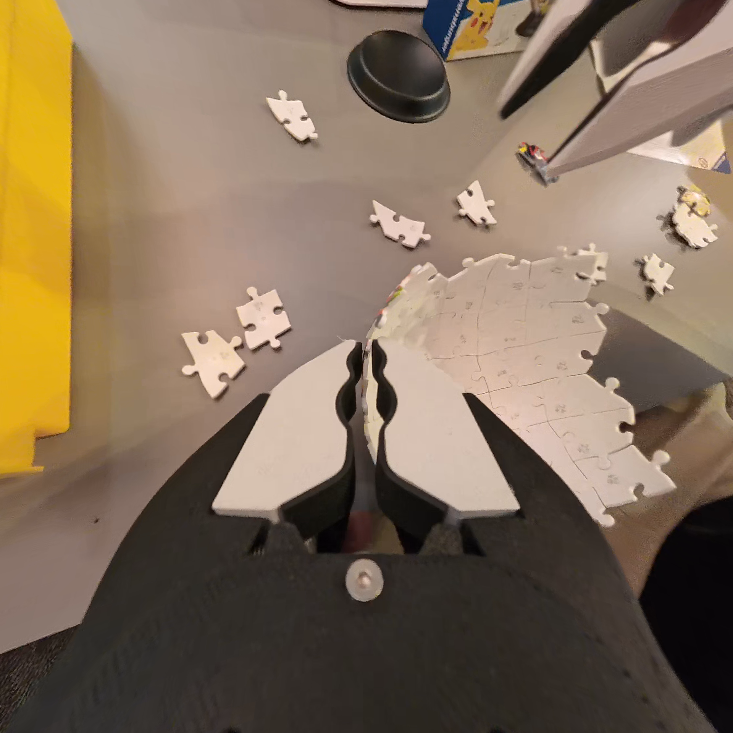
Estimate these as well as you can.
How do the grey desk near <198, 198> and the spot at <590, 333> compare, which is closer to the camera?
the spot at <590, 333>
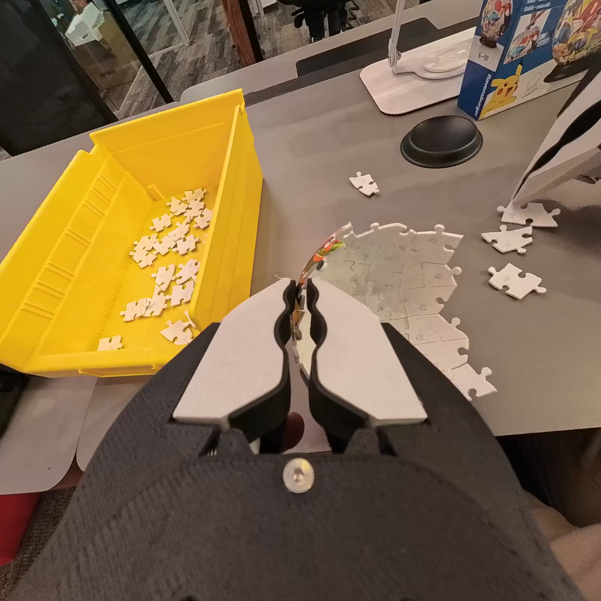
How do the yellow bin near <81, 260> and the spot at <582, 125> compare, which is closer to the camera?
the spot at <582, 125>
